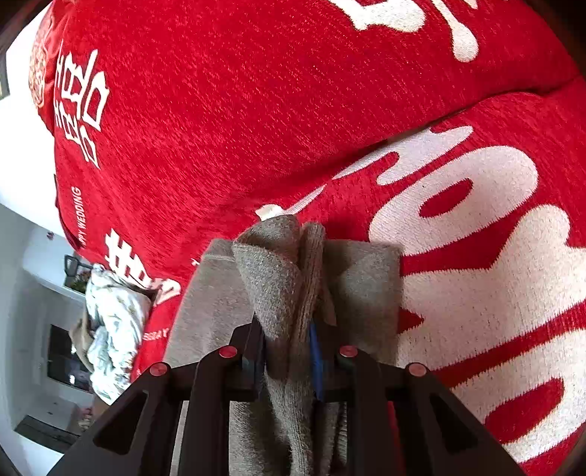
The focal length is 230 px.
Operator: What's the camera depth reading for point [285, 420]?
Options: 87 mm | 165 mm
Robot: 87 mm
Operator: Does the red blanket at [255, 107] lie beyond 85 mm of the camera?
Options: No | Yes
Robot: Yes
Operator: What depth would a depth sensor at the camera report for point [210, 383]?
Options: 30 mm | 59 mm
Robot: 59 mm
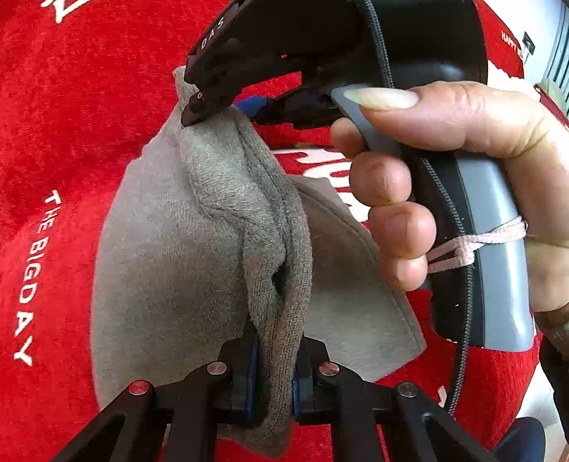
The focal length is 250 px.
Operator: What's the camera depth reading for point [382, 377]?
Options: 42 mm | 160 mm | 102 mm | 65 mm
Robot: 160 mm
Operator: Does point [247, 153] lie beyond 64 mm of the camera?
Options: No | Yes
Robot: Yes
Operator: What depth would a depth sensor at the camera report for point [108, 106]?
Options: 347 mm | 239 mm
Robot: 239 mm
